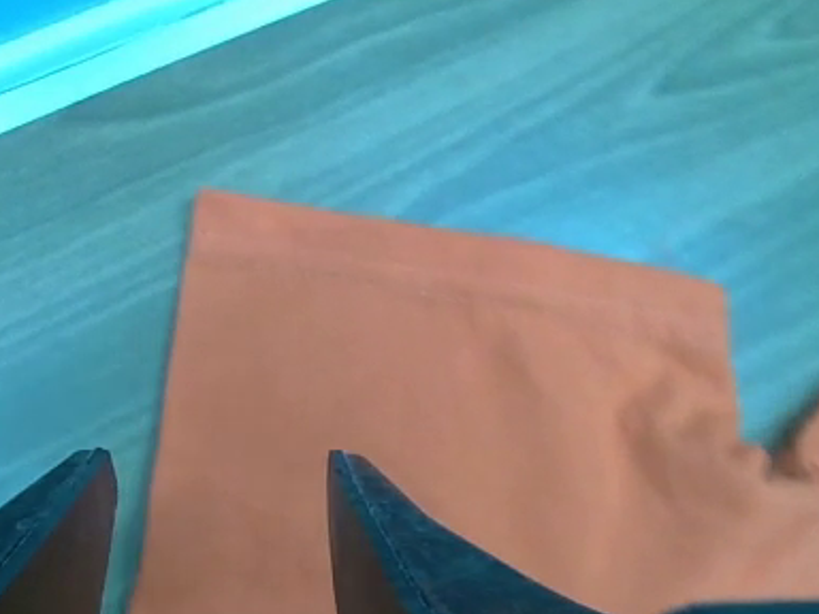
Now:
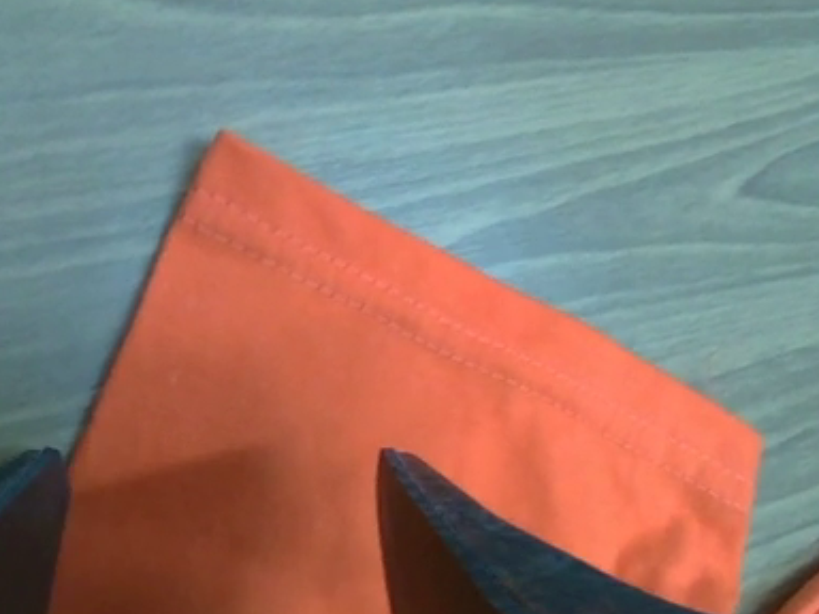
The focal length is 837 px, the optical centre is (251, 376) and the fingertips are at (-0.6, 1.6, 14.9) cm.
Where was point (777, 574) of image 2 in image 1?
[793, 402]
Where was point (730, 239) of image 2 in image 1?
[656, 135]
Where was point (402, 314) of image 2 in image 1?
[369, 275]
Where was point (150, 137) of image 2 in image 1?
[158, 208]
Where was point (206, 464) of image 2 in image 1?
[252, 414]
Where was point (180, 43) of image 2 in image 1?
[162, 140]
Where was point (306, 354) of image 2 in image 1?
[303, 322]
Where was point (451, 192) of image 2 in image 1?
[391, 175]
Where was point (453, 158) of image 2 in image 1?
[386, 150]
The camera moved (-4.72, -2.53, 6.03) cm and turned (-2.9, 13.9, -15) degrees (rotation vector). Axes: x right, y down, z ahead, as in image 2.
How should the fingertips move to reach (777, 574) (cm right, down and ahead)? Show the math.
In image 1: (793, 402)
Lens distortion: small
With the camera's turn undone = (793, 402) rotated by (2.9, -13.9, 15) degrees = (524, 458)
Shift in x = 524 - 777 = -253 px
Pixels from centre = 524 - 251 = 273 px
Depth = (focal length * move right - pixels from centre * move ahead) / shift = (837 * (-4.72) - 273 * 6.03) / (-253) = (-3950.64 - 1646.19) / (-253) = -5596.83 / (-253) = 22.1 cm
Right of the camera: about 14.1 cm
Down from the camera: about 5.3 cm
From the fingertips = (right, down, depth) - fingertips = (14.1, 5.3, 22.1) - (-0.6, 1.6, 14.9) = (14.7, 3.7, 7.2) cm
Between the fingers? no
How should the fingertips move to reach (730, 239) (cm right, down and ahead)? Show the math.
In image 1: (656, 135)
Lens distortion: small
With the camera's turn undone = (656, 135) rotated by (2.9, -13.9, 15) degrees = (481, 192)
Shift in x = 481 - 730 = -249 px
Pixels from centre = 481 - 251 = 230 px
Depth = (focal length * move right - pixels from centre * move ahead) / shift = (837 * (-4.72) - 230 * 6.03) / (-249) = (-3950.64 - 1386.9) / (-249) = -5337.54 / (-249) = 21.4 cm
Right of the camera: about 12.4 cm
Down from the camera: about -3.5 cm
From the fingertips = (right, down, depth) - fingertips = (12.4, -3.5, 21.4) - (-0.6, 1.6, 14.9) = (13.0, -5.1, 6.5) cm
Between the fingers? no
